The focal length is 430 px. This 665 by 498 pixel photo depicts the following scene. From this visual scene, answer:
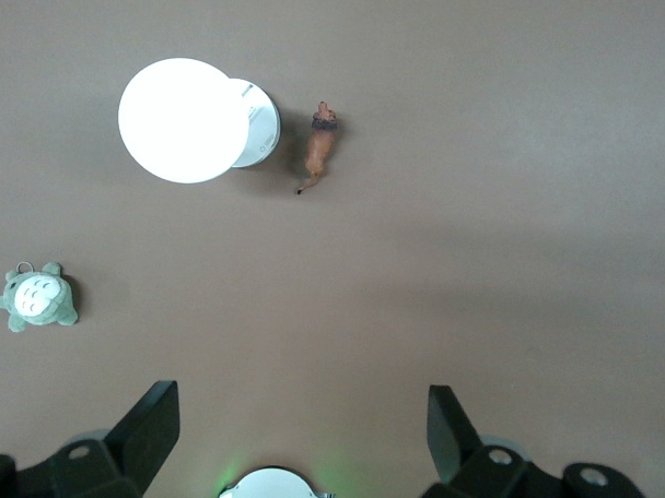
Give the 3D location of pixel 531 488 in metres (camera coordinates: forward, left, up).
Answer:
(0.099, -0.047, -0.057)

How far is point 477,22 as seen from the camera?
22.80 inches

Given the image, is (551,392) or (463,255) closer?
(463,255)

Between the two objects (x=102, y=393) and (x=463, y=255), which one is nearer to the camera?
(x=463, y=255)

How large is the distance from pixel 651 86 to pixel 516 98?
0.190 m

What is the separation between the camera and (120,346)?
67.6cm

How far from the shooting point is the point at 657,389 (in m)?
0.696

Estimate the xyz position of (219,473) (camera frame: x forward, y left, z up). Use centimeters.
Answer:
(72.5, 19.5, -38.8)

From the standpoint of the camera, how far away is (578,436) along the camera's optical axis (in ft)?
2.339

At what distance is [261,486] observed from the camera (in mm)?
711

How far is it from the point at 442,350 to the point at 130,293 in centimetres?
50.0

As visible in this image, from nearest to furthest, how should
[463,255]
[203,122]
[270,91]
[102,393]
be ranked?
[203,122], [270,91], [463,255], [102,393]

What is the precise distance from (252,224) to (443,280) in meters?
0.305

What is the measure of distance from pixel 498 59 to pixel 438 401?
1.920 ft

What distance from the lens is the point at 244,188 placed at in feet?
2.053

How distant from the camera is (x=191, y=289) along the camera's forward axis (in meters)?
0.657

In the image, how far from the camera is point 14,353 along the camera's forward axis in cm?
67.8
